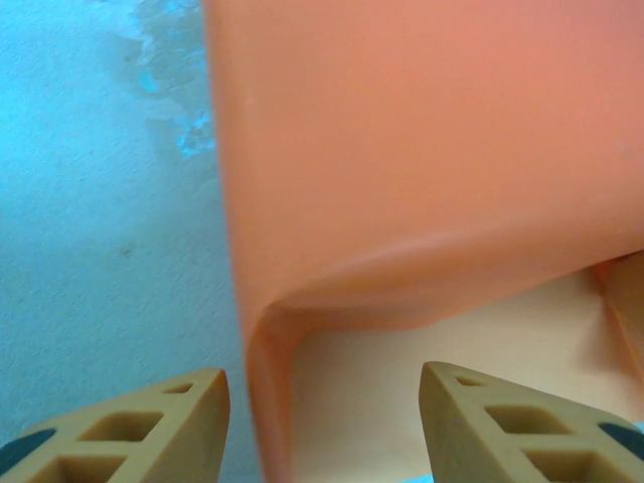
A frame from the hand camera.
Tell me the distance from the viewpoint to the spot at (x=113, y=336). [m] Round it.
approximately 0.13m
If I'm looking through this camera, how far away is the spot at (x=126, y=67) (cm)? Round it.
approximately 16cm
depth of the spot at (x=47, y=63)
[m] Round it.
approximately 0.16m
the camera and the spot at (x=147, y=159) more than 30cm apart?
no
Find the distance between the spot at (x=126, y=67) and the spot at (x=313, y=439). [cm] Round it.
approximately 16cm
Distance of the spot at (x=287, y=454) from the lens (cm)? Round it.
approximately 13cm
